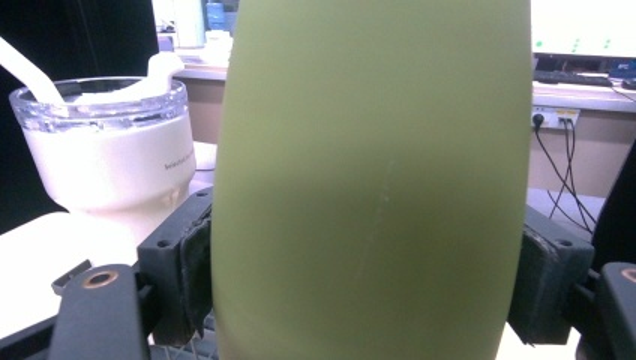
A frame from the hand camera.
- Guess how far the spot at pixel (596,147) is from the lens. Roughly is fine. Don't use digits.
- one hundred twenty-three centimetres
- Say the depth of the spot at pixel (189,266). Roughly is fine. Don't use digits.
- seven centimetres
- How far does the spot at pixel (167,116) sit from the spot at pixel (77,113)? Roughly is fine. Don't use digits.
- five centimetres
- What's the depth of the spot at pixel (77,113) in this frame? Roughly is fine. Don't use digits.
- eighteen centimetres
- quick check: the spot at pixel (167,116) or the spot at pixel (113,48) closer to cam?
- the spot at pixel (167,116)
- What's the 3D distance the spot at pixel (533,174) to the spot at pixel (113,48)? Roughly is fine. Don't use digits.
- one hundred seventy-five centimetres
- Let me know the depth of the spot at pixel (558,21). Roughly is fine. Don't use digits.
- one hundred thirty-seven centimetres
